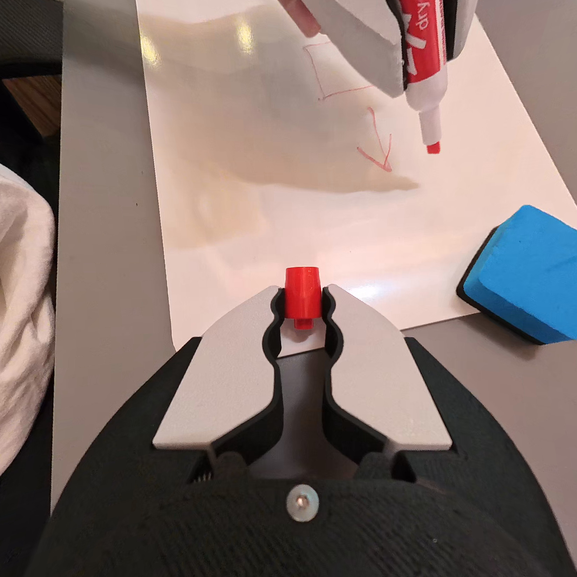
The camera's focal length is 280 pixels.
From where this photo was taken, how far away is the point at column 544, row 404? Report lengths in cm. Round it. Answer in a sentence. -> The distance from the camera to the point at column 544, row 404 is 13 centimeters.
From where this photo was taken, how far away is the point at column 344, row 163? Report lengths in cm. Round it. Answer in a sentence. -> The distance from the camera to the point at column 344, row 163 is 17 centimeters.
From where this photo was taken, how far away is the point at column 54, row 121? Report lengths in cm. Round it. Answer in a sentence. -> The distance from the camera to the point at column 54, row 121 is 78 centimeters.
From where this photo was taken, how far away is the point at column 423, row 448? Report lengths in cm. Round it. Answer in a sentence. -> The distance from the camera to the point at column 423, row 448 is 6 centimeters.
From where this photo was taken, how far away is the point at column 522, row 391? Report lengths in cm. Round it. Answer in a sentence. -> The distance from the camera to the point at column 522, row 391 is 13 centimeters.
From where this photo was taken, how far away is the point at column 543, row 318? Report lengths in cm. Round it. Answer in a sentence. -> The distance from the camera to the point at column 543, row 318 is 12 centimeters.
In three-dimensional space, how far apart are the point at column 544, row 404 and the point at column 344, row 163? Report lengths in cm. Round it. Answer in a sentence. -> Measured in 3D, the distance from the point at column 544, row 404 to the point at column 344, row 163 is 16 centimeters.
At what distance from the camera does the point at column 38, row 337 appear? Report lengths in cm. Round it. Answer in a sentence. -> The camera's distance to the point at column 38, row 337 comes out to 22 centimeters.
